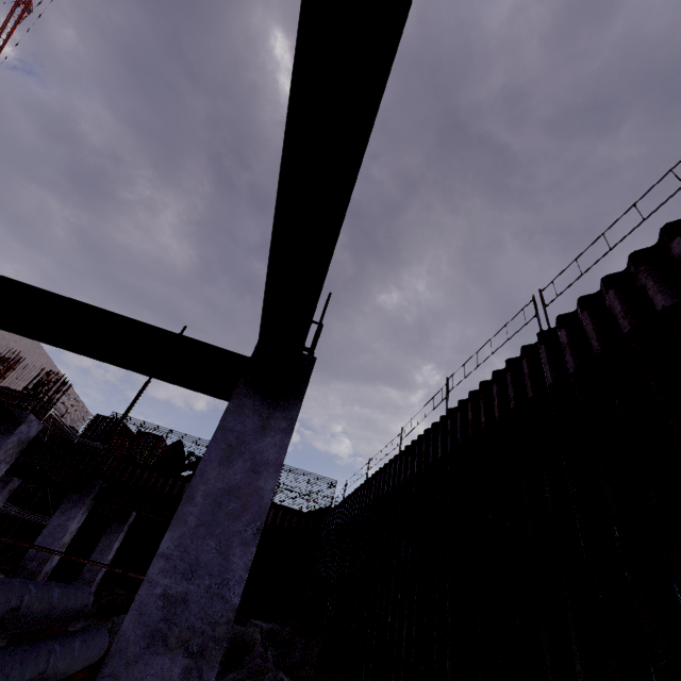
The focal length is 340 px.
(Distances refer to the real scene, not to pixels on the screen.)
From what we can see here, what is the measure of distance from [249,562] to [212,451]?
2.68 feet

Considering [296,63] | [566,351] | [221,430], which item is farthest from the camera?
[566,351]

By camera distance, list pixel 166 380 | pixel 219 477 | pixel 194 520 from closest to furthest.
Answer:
pixel 194 520
pixel 219 477
pixel 166 380

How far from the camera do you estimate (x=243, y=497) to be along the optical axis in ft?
8.26

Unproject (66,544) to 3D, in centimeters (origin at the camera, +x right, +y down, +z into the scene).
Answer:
(-805, 598, 1000)

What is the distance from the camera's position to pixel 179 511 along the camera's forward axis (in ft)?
7.76

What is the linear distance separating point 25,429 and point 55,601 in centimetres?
325

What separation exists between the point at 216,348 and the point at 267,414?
927 mm

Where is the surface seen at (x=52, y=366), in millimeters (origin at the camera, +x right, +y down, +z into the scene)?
(-34631, 3137, 40969)

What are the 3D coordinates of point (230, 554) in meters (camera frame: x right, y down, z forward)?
(-0.74, 1.45, 2.29)

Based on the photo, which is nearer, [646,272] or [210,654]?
[210,654]

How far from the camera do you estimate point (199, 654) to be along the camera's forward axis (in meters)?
1.98

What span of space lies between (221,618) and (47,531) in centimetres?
1139

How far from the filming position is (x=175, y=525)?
2.31 metres

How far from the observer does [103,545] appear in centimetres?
1369

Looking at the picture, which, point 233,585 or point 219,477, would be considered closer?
point 233,585

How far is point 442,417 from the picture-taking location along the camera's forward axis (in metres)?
9.71

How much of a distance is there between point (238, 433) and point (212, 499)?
51cm

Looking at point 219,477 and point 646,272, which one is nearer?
point 219,477

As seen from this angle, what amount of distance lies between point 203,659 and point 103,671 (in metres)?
0.51

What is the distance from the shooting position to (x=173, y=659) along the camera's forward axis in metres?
1.94

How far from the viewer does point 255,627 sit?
37.5 feet

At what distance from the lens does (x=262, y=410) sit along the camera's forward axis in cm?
295
